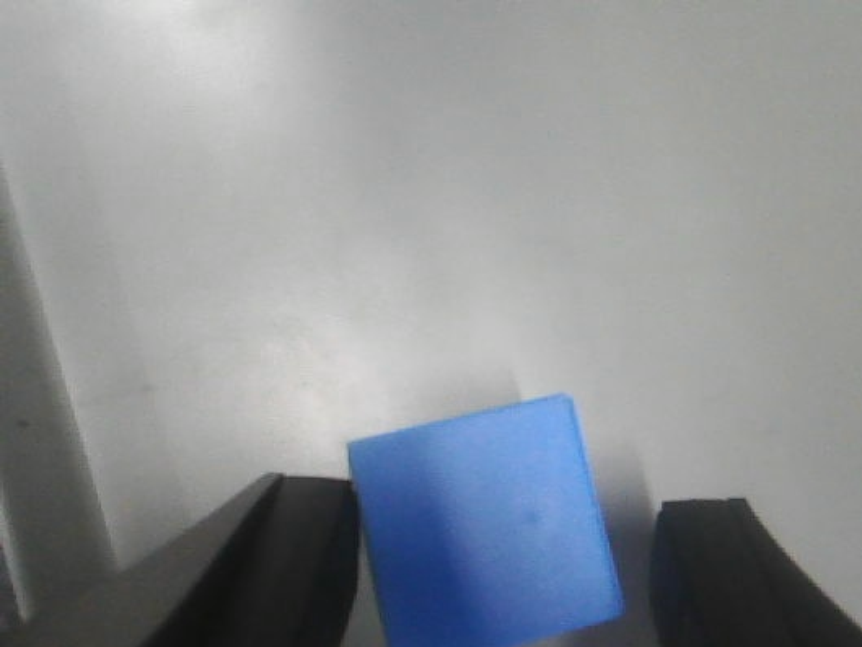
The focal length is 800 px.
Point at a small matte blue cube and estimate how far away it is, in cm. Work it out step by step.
Pixel: (486, 541)
Edges: (370, 563), (598, 509)
Apparent span = sqrt((598 - 370)^2 + (563 - 509)^2) = 234 px
Physical span: about 3.6 cm
Distance from the camera = focal length * physical span / apparent span = 800 * 3.6 / 234 = 12.3 cm
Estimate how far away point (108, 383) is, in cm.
14.1
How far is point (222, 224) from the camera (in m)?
0.151
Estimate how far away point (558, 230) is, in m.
0.170
